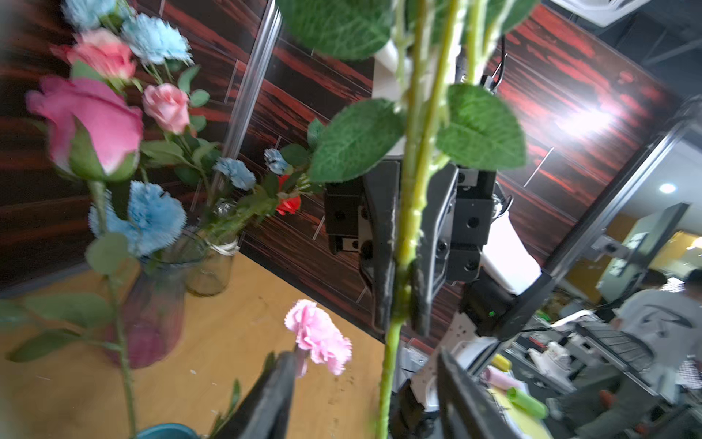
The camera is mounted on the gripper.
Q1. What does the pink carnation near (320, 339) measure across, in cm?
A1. 3.0 cm

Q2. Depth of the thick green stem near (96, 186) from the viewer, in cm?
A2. 15.8 cm

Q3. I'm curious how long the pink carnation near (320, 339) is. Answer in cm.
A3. 6.3 cm

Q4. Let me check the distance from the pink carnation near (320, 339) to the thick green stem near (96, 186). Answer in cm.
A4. 18.3 cm

